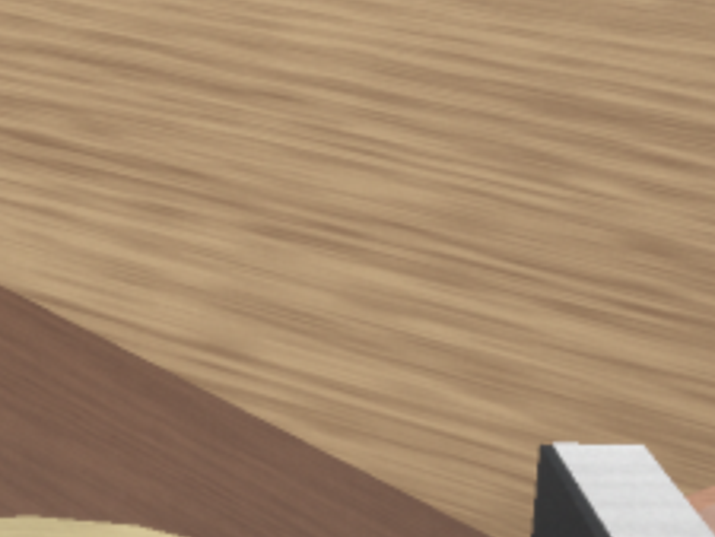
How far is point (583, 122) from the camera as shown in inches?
16.39

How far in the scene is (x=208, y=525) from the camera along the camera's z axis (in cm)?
31.0

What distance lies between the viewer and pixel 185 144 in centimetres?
40.0

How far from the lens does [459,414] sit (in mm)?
337

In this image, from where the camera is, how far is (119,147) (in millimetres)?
398

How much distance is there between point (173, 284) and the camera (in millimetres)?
360

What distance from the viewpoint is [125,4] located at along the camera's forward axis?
1.475 ft
